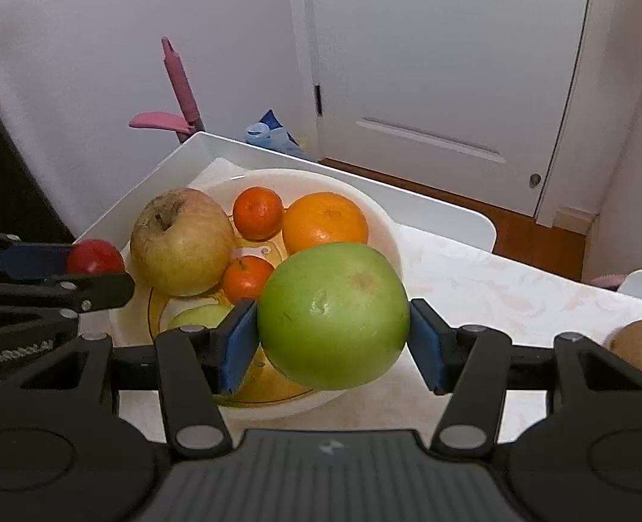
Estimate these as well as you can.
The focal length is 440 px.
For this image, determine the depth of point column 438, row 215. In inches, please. 12.4 inches.
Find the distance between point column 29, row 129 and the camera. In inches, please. 24.8 inches.
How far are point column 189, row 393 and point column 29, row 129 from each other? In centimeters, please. 77.6 centimeters.
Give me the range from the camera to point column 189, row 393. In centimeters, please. 7.3 centimeters.
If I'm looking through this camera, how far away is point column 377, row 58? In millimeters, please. 1173 millimeters.
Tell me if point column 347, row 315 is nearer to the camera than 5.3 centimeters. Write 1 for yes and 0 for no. 0
